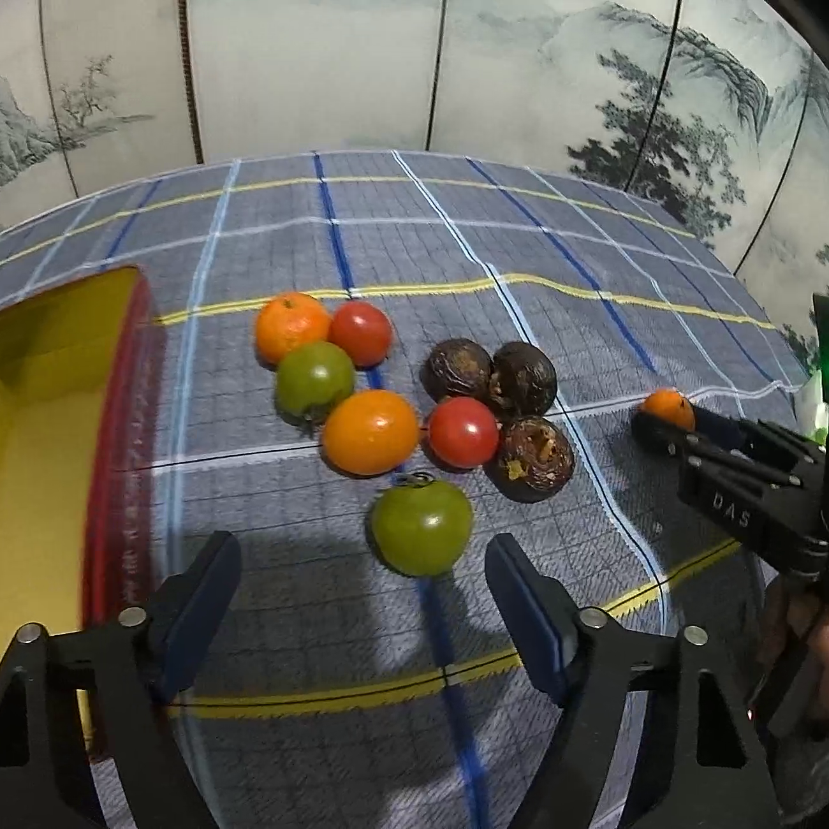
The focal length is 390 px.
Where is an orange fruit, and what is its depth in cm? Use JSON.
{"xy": [372, 430], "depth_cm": 15.2}
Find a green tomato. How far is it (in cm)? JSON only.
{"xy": [422, 519], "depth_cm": 13.1}
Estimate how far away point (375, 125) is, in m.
0.639
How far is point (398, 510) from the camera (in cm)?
13.4
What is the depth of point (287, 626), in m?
0.134
